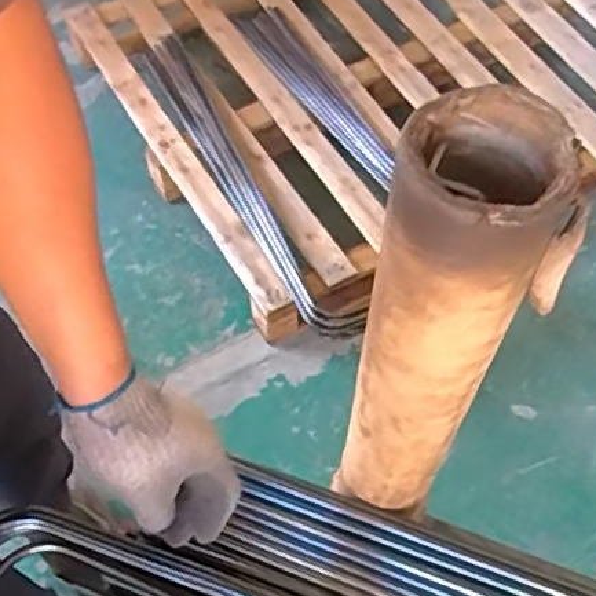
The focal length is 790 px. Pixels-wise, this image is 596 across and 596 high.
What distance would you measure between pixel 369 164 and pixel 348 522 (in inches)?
41.88

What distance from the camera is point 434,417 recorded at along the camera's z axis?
0.534 meters

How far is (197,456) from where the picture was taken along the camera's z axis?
0.552 meters

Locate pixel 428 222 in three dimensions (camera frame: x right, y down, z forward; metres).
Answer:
(0.062, -0.034, 0.368)

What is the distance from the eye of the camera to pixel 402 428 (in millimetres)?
552

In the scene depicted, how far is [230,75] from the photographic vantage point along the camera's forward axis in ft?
6.000

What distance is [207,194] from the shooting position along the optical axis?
1608 millimetres

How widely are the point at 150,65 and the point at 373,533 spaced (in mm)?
1387

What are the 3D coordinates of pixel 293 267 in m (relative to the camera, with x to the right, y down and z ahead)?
(-0.004, -0.053, 1.483)

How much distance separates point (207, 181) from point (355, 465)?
3.467 ft

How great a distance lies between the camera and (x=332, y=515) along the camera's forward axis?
699 mm

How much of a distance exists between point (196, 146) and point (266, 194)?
0.664ft

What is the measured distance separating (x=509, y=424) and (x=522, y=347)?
154mm

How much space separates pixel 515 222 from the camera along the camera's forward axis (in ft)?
1.150

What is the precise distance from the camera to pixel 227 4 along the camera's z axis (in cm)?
190.2

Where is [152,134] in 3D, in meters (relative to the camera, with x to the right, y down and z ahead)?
(-0.298, -0.334, 1.691)

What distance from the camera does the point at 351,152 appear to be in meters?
1.660

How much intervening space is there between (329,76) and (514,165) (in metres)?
1.399
